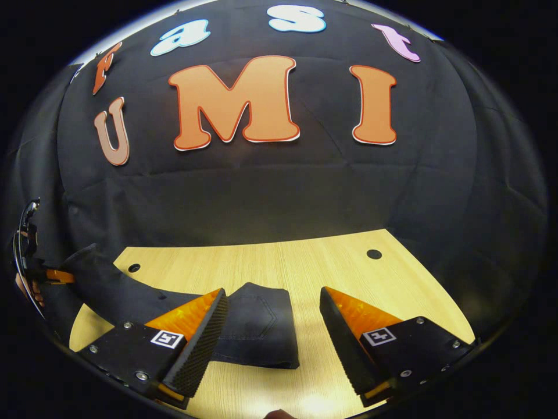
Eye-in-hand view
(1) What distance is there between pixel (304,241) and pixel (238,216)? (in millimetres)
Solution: about 261 mm
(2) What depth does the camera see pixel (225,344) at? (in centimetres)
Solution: about 26.2 cm
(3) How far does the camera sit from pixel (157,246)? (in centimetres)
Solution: about 66.4 cm
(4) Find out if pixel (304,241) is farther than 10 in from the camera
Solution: yep
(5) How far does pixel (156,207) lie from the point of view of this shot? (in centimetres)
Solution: about 57.3 cm
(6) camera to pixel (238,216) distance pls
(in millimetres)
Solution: about 604 mm
